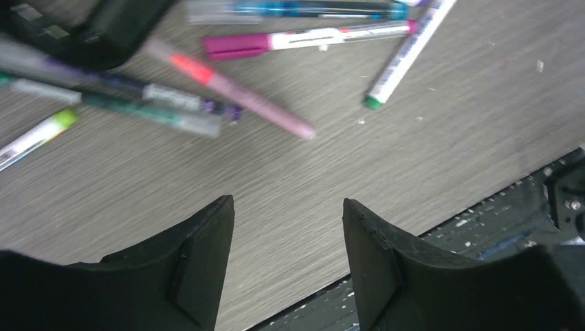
<question>Looking from the camera, how much further away is the surface at (343, 120) than the surface at (165, 312)?</question>
<answer>15.4 centimetres</answer>
<question>How far into the scene is the surface at (236, 72), counting from the camera?</question>
<answer>19.4 centimetres</answer>
<question>Along the viewing direction, how far away is the surface at (104, 201)?</question>
<answer>20.6 centimetres</answer>
<question>Can you tell me which is farther away, the surface at (354, 315) or the surface at (134, 217)?</question>
<answer>the surface at (354, 315)</answer>
<question>Tell me the distance from the camera to the surface at (561, 112).</question>
<answer>26.2 centimetres</answer>
<question>What's the as-the-crow-flies distance from the surface at (104, 201) to the surface at (236, 72)?</question>
<answer>12.9 centimetres</answer>
